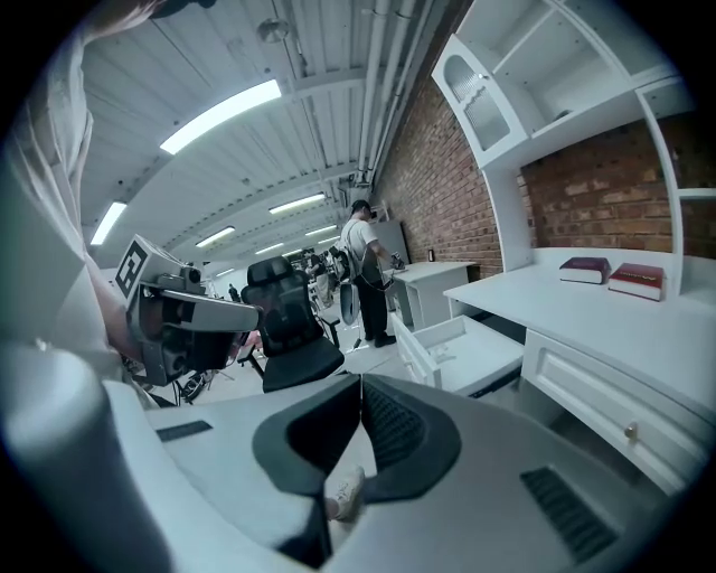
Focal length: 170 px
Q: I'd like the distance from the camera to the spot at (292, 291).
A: Around 1.30 m.
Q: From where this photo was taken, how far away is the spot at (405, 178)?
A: Around 2.05 m.
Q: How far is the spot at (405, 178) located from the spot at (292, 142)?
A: Around 1.82 m.
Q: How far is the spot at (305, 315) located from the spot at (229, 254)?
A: Around 3.93 m.
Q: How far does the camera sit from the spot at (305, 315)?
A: Around 1.31 m.
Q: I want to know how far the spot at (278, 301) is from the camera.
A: Around 1.25 m.
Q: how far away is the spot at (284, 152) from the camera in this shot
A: Around 2.18 m.
